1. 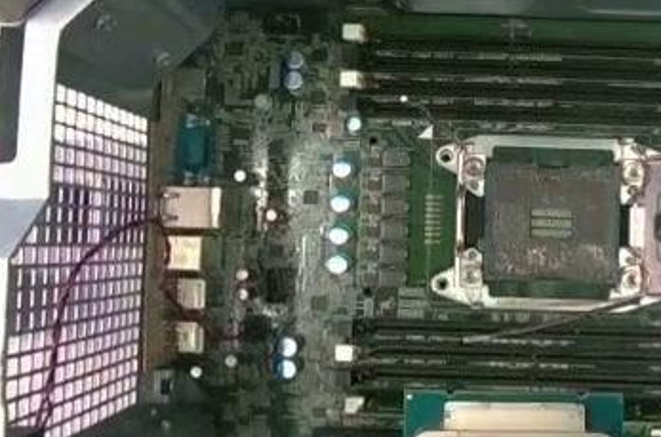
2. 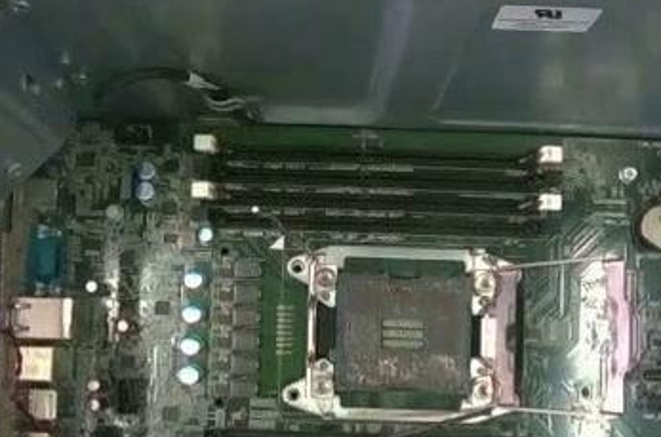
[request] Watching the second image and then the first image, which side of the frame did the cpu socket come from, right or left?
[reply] left
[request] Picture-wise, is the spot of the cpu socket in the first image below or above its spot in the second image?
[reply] above
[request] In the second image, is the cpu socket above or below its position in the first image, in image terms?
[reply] below
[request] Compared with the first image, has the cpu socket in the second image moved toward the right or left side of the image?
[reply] left
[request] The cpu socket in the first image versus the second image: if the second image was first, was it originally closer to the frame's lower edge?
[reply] yes
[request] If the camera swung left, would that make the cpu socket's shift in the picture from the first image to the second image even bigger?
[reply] no
